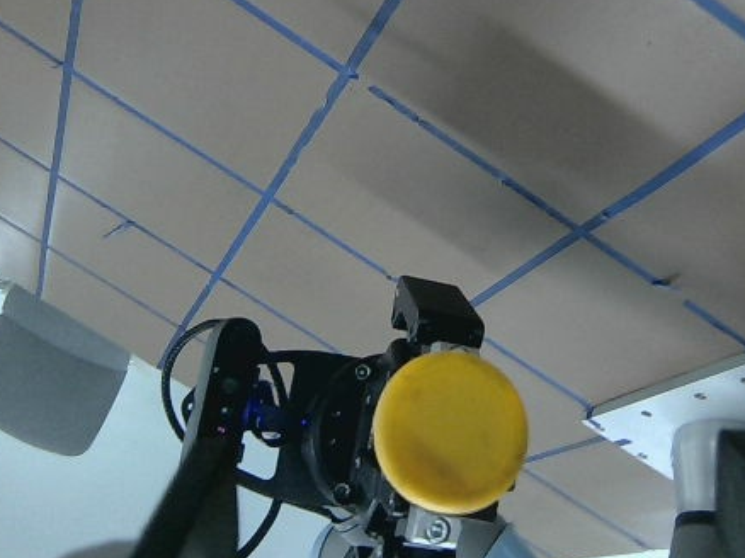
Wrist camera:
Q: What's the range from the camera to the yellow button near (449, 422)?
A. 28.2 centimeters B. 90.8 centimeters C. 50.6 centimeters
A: A
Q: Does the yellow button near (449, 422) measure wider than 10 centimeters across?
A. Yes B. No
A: B
